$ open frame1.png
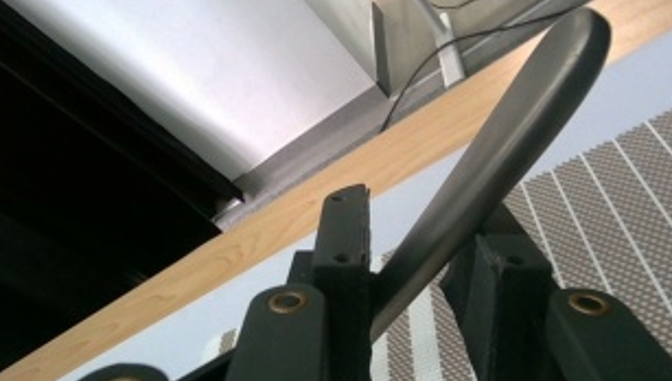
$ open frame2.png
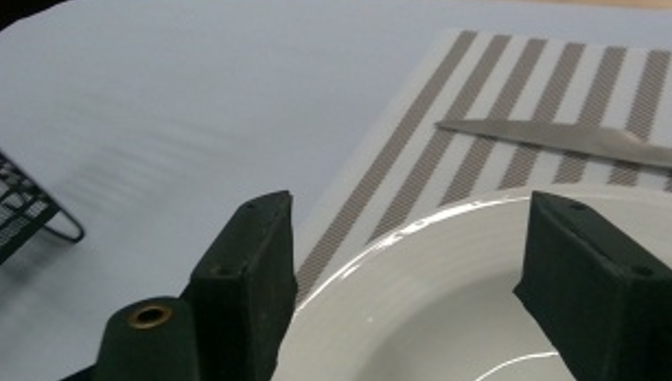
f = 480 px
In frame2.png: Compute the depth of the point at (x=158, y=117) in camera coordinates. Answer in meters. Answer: About 0.35 m
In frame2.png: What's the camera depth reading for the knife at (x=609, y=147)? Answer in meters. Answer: About 0.22 m
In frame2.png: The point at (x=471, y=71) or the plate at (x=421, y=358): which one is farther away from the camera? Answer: The point at (x=471, y=71)
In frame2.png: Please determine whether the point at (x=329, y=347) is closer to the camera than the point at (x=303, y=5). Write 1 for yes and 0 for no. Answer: 1
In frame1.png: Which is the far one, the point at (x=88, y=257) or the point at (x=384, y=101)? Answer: The point at (x=384, y=101)
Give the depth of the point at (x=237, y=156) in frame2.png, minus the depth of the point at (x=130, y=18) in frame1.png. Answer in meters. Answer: -1.34 m
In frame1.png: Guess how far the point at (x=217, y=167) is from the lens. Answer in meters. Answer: About 2.05 m
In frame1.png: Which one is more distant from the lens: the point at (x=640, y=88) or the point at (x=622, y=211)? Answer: The point at (x=640, y=88)
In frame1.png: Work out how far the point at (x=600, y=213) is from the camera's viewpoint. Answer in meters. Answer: About 0.16 m
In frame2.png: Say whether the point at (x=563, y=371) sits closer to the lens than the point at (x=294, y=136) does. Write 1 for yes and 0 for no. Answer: 1
